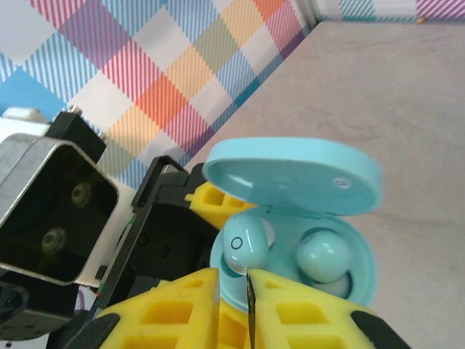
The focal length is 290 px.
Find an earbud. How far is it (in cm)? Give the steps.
Location: (323, 256)
Endpoints: (308, 236), (339, 277)
Size in the image = √((339 - 308)² + (277 - 236)²) = 51 px
Real size ≈ 1.6 cm
Distance from the camera = focal length · real size / size in the image = 290 · 1.6 / 51 = 9.1 cm
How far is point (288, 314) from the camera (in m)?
0.071
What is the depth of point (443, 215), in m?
0.324
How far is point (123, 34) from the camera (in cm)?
52.9
